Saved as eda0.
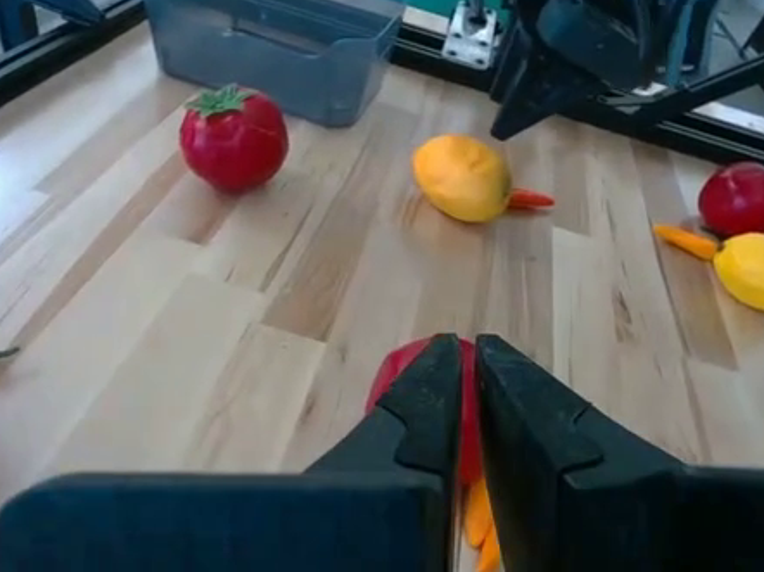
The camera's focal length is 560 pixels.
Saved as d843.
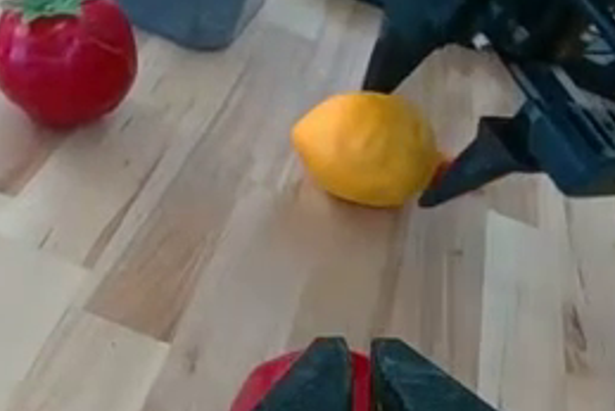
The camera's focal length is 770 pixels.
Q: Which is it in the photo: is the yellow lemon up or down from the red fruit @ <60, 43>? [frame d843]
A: down
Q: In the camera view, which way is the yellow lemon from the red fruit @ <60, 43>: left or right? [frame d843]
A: right
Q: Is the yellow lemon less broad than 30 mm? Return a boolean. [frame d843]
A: false
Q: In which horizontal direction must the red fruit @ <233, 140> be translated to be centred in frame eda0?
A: right
